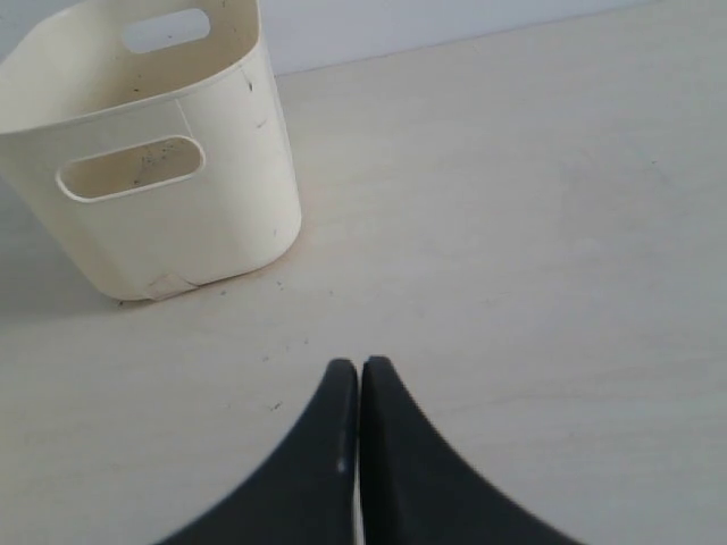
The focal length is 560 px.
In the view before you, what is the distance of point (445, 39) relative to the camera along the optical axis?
1.999 feet

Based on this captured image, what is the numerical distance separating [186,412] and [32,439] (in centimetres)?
9.1

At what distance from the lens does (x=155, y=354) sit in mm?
348

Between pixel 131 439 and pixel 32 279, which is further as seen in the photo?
pixel 32 279

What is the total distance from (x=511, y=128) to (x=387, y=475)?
0.424 metres

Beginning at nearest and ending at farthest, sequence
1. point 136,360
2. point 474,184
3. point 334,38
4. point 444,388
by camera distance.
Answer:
point 444,388, point 136,360, point 474,184, point 334,38

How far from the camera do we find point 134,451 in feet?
0.979

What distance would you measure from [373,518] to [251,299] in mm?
293

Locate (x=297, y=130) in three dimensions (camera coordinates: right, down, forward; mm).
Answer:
(-62, -113, 532)

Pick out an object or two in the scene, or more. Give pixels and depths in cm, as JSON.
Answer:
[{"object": "cream tub", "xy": [228, 217], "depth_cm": 34.5}]

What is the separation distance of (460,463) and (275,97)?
0.295 m

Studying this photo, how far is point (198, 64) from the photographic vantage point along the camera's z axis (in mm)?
471

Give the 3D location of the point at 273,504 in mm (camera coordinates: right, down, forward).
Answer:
(-10, 30, 67)

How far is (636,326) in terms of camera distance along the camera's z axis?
0.294 meters

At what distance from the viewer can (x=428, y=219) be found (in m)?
0.394

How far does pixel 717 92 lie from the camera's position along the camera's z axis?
441 mm

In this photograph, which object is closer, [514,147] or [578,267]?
[578,267]

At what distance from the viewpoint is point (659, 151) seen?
0.400 metres
